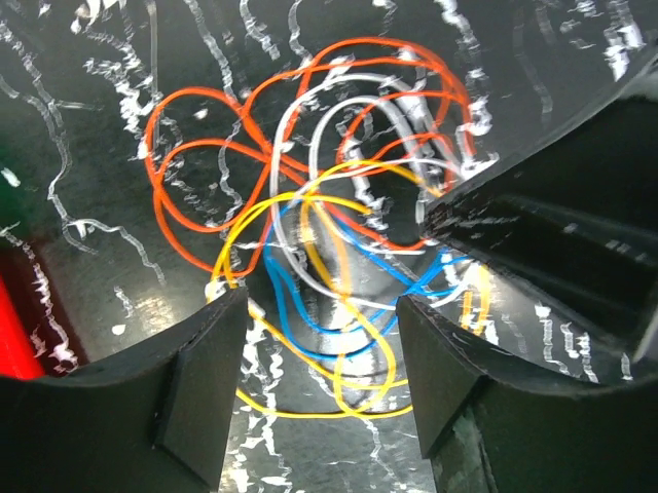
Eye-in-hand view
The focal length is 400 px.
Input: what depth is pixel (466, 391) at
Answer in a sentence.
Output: The depth is 76 millimetres.
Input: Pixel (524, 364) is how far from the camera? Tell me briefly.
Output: Depth: 82 millimetres.
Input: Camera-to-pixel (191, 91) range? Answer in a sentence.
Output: That's 217 millimetres.
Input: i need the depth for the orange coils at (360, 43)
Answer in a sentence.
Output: The camera is 231 millimetres from the orange coils at (360, 43).
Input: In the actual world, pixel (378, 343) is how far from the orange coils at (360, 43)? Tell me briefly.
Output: ~177 millimetres
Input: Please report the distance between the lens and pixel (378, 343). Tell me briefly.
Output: Depth: 241 millimetres.
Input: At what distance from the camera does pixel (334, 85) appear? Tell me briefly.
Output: About 230 millimetres from the camera.
